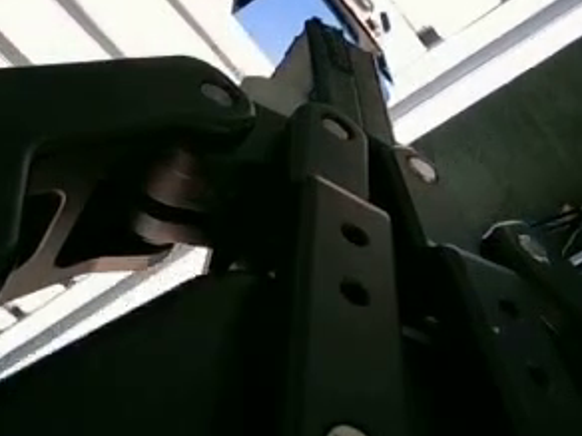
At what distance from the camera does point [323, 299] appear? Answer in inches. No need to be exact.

3 inches

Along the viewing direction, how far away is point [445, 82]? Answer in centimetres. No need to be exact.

37 centimetres

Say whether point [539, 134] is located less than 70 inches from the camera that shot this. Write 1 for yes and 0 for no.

1

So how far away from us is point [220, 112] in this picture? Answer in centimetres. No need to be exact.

11 centimetres

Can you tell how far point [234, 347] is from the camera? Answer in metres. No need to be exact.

0.08 metres

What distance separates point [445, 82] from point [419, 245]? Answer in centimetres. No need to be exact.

28 centimetres

